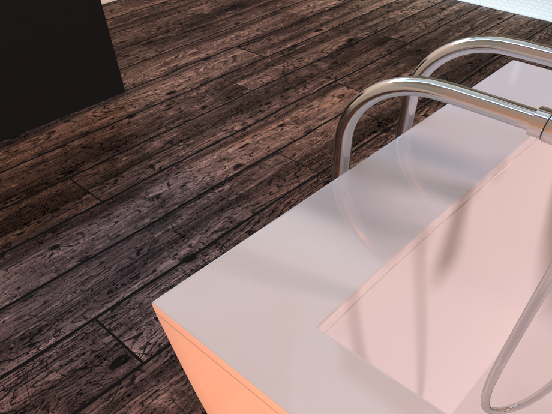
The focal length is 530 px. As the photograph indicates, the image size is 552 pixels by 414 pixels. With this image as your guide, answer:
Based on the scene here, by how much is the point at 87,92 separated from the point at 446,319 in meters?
1.92

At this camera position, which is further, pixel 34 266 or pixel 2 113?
pixel 2 113

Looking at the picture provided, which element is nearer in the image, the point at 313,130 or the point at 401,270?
the point at 401,270

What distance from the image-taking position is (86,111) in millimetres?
2248

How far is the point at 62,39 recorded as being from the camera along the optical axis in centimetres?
207

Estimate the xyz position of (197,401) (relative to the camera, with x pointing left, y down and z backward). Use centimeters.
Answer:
(18, 44, -120)

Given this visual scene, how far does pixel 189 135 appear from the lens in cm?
208

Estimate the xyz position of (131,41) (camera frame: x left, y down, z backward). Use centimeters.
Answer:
(76, -87, -284)

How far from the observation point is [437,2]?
3.23 m

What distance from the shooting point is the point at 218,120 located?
7.10 feet

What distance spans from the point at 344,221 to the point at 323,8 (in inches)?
112

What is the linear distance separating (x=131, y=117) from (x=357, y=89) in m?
0.98

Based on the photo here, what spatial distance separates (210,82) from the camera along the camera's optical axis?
96.1 inches

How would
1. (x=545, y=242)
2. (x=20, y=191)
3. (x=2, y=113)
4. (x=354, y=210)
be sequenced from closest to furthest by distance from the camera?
(x=354, y=210), (x=545, y=242), (x=20, y=191), (x=2, y=113)

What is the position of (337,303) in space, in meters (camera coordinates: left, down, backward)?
(-0.06, 0.10, -0.53)

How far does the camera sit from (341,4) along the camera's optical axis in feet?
10.6

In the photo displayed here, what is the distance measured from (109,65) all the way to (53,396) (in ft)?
4.86

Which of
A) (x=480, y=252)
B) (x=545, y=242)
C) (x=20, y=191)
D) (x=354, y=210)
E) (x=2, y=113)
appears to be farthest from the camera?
(x=2, y=113)

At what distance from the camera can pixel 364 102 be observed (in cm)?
63

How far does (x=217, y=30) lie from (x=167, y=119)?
982 millimetres

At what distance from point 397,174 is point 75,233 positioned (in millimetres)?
1237

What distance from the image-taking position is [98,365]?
4.20 ft

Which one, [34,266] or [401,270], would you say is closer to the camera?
[401,270]
